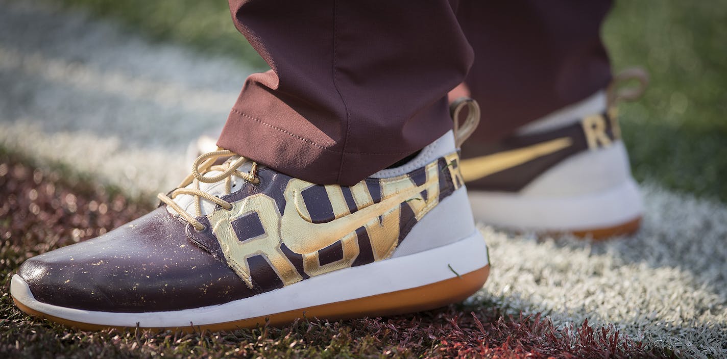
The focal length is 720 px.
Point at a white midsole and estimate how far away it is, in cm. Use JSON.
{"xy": [297, 291], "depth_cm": 44.0}
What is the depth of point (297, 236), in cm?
43.4
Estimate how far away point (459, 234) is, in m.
0.474
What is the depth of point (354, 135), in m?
0.428
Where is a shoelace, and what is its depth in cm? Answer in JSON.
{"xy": [200, 177], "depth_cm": 44.7}
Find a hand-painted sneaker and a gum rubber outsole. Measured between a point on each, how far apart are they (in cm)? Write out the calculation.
Hand-painted sneaker: at (272, 251), depth ≈ 43.1 cm
Gum rubber outsole: at (337, 308), depth ≈ 45.0 cm
Offset across the image ≈ 5.3 cm
Depth offset = 45.0 - 43.1 = 1.9 cm
Distance = √(offset across the image² + depth offset²) = √(5.3² + 1.9²) = 5.6 cm
